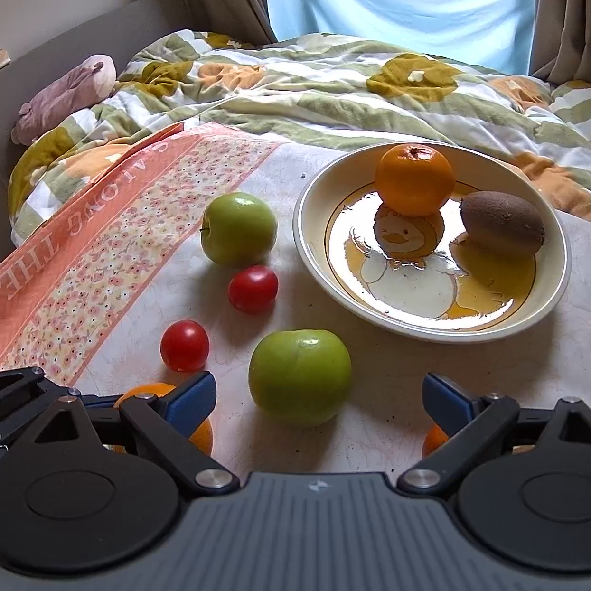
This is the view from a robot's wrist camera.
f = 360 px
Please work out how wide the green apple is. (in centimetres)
5.1 cm.
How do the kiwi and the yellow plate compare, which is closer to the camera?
The yellow plate.
